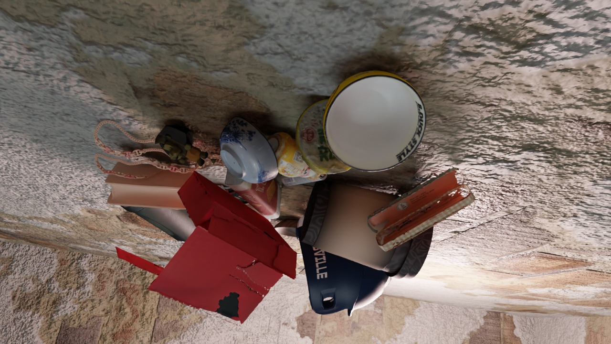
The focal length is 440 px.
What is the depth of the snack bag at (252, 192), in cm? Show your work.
Edges: (227, 169), (279, 214)
Real size: about 13.2 cm
Size in pixels = sqrt((279 - 227)^2 + (214 - 169)^2) = 69 px
Depth = focal length * real size / size in pixels = 440 * 13.2 / 69 = 84.2 cm
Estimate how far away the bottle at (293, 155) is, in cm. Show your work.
Edges: (274, 133), (313, 179)
Real size: about 9.8 cm
Size in pixels = sqrt((313 - 274)^2 + (179 - 133)^2) = 60 px
Depth = focal length * real size / size in pixels = 440 * 9.8 / 60 = 71.9 cm
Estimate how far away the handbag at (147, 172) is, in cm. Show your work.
Edges: (97, 125), (220, 163)
Real size: about 24.7 cm
Size in pixels = sqrt((220 - 97)^2 + (163 - 125)^2) = 129 px
Depth = focal length * real size / size in pixels = 440 * 24.7 / 129 = 84.2 cm
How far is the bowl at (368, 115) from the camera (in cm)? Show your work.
Edges: (323, 121), (426, 121)
Real size: about 12.3 cm
Size in pixels = 426 - 323 = 103 px
Depth = focal length * real size / size in pixels = 440 * 12.3 / 103 = 52.5 cm
